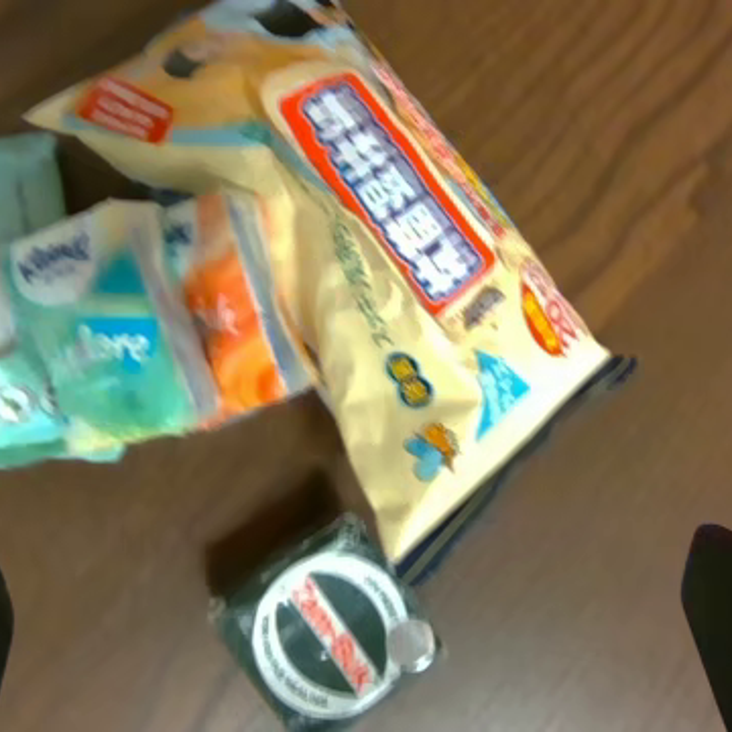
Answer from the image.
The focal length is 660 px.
The way the small dark packet seen at (324, 629) must go, vertically in the frame, to land at the teal packet seen at (106, 324) is up.
The direction the teal packet seen at (106, 324) must move sideways to be horizontally centred in the image is right.
Horizontal move in the image needed to bring the small dark packet seen at (324, 629) to the teal packet seen at (106, 324): left.
